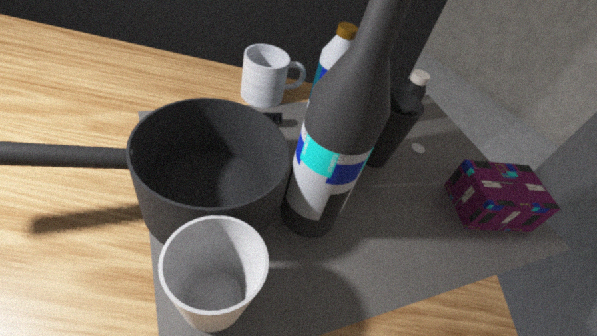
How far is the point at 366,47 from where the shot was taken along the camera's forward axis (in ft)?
0.87

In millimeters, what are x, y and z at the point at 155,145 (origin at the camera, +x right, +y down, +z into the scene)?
(-175, -27, 414)

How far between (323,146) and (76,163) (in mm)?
233

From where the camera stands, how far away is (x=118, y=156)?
1.096 feet

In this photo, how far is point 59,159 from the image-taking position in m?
0.31

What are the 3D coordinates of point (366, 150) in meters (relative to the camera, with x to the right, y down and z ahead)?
(0.064, -0.017, 0.323)

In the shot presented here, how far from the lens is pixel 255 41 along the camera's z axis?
2.916 feet

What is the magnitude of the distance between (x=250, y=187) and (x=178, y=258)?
160 millimetres

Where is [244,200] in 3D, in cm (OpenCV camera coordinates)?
(-7.0, 4.2, 44.0)

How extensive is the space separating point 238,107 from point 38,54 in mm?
392

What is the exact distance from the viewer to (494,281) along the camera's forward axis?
44.0 centimetres

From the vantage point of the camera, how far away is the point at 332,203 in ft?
1.23

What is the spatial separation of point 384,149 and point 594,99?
8.172 feet

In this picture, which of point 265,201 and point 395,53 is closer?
point 265,201

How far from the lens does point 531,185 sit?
491mm

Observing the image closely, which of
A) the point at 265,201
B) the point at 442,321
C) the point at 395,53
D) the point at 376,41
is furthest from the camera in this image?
the point at 395,53

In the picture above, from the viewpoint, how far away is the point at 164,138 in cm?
42.3

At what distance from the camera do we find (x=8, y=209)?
1.226 ft

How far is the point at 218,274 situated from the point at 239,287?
28mm

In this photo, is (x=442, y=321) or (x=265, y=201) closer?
(x=265, y=201)

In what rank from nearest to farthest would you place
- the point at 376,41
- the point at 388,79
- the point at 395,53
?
the point at 376,41
the point at 388,79
the point at 395,53

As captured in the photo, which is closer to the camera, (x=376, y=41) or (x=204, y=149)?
(x=376, y=41)

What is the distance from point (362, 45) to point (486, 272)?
354 millimetres
